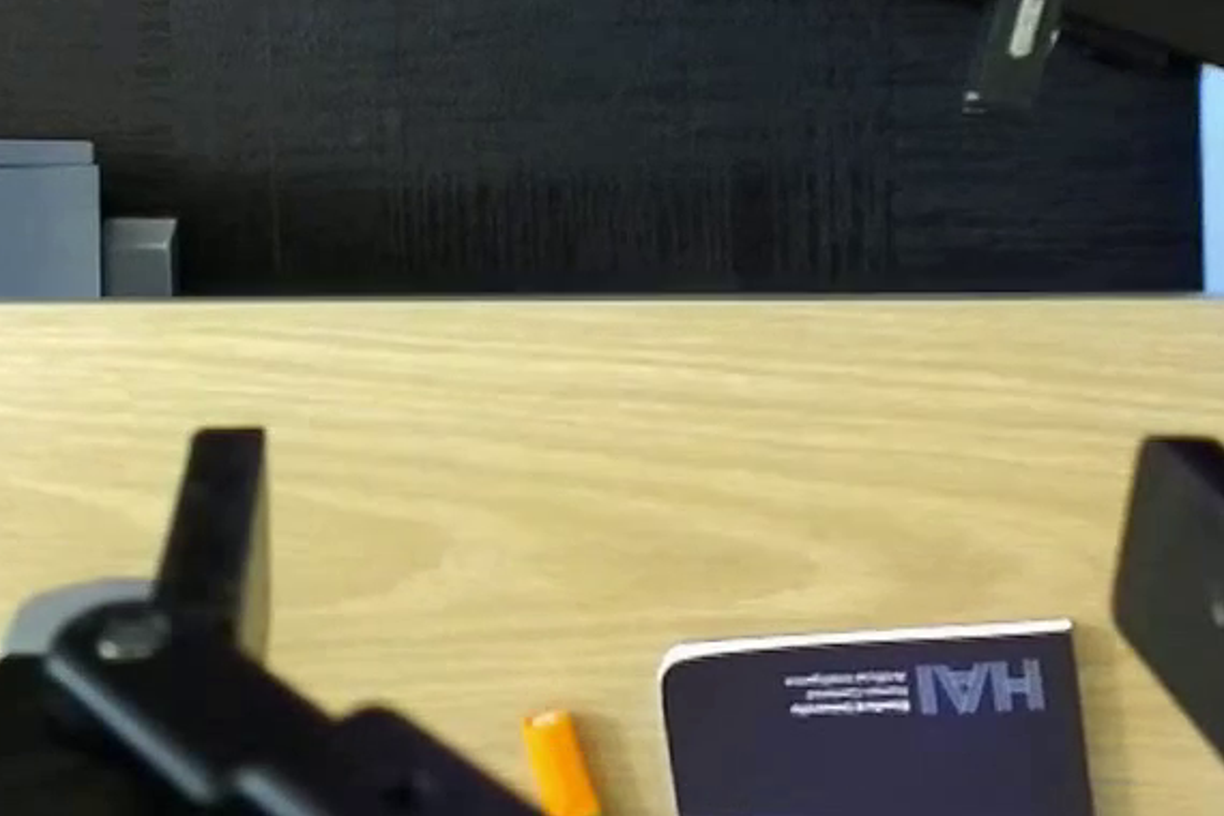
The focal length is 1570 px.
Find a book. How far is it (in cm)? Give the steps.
Pixel: (875, 735)
Edge pixels: (668, 749), (1084, 724)
Size in pixels = sqrt((1084 - 668)**2 + (749 - 724)**2) = 417 px
Physical size ~ 13.5 cm
Distance from the camera = focal length * physical size / size in pixels = 1570 * 13.5 / 417 = 50.8 cm
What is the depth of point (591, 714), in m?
0.563
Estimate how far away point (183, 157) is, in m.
1.456
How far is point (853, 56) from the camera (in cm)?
130.0
